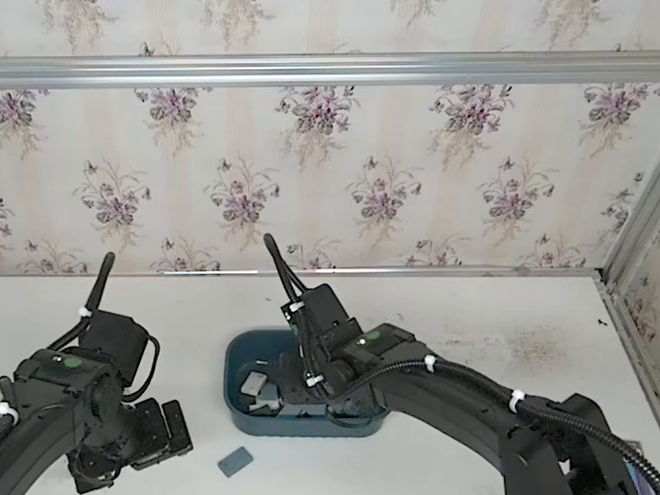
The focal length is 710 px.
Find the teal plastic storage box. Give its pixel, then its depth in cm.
(253, 407), 102.8 cm
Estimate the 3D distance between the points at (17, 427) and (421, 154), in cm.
79.1
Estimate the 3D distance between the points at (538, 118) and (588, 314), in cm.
33.8
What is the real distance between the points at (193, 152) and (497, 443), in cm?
70.3
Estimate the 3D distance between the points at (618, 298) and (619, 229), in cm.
13.1
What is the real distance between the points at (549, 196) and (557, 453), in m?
0.737
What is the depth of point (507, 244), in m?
1.234
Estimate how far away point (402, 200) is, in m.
1.172
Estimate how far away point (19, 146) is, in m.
1.069
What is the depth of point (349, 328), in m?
0.782
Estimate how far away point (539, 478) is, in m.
0.536
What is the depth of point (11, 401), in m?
0.579
